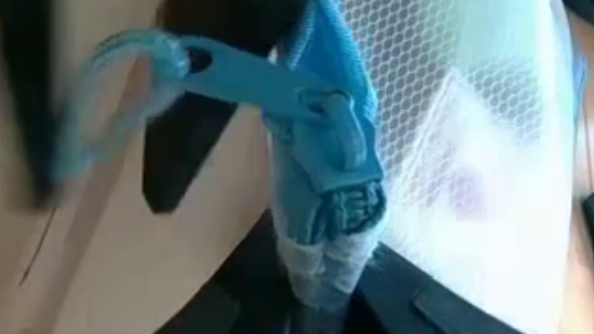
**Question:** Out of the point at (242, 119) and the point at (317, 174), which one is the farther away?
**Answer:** The point at (242, 119).

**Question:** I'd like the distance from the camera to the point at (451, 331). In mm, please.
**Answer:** 65 mm.

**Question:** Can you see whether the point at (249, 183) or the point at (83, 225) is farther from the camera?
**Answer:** The point at (249, 183).

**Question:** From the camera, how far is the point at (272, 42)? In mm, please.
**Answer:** 101 mm.

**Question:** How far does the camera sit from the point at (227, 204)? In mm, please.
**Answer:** 189 mm.

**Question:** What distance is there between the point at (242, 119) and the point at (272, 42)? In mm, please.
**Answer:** 102 mm.

